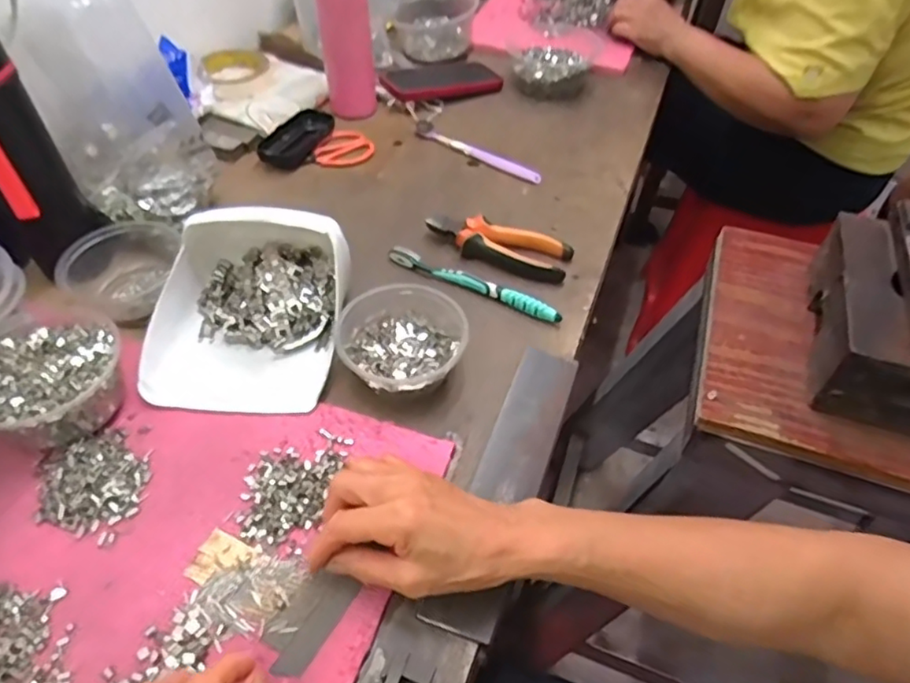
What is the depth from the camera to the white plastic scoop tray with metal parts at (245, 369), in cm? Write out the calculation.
Edges: (153, 310), (340, 310)
Real size across the line of sight ≈ 15.9 cm
Size in pixels = 340 - 153 = 187 px
Focal length ≈ 620 px
Distance = focal length * real size / size in pixels = 620 * 15.9 / 187 = 52.7 cm
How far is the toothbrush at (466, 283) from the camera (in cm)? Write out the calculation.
Edges: (389, 251), (562, 318)
Real size across the line of sight ≈ 18.1 cm
Size in pixels = sqrt((562 - 389)^2 + (318 - 251)^2) = 186 px
Distance = focal length * real size / size in pixels = 620 * 18.1 / 186 = 60.3 cm
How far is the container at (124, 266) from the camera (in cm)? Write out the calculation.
Edges: (54, 270), (170, 270)
Real size across the line of sight ≈ 11.0 cm
Size in pixels = 170 - 54 = 116 px
Distance = focal length * real size / size in pixels = 620 * 11.0 / 116 = 58.8 cm
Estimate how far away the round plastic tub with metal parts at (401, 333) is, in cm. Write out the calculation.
Edges: (333, 338), (469, 338)
Real size across the line of sight ≈ 11.4 cm
Size in pixels = 469 - 333 = 136 px
Distance = focal length * real size / size in pixels = 620 * 11.4 / 136 = 52.0 cm
